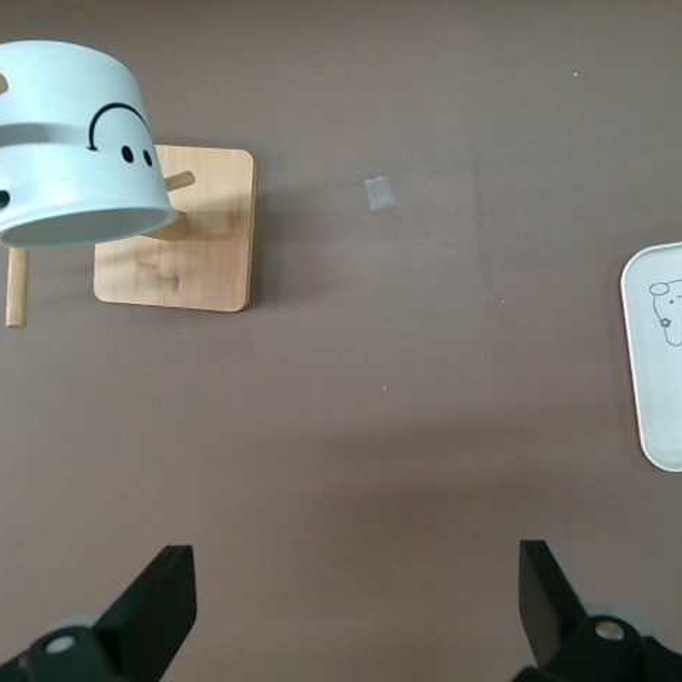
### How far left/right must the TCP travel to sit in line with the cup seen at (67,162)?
Measured left/right from the fingertips, the cup seen at (67,162) sits 0.152 m to the left.

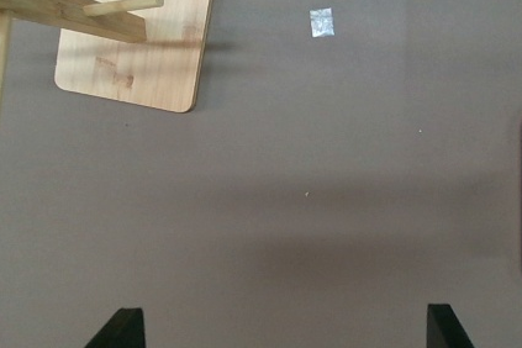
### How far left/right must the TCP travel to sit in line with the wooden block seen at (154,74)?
Measured left/right from the fingertips, the wooden block seen at (154,74) sits 0.174 m to the left.

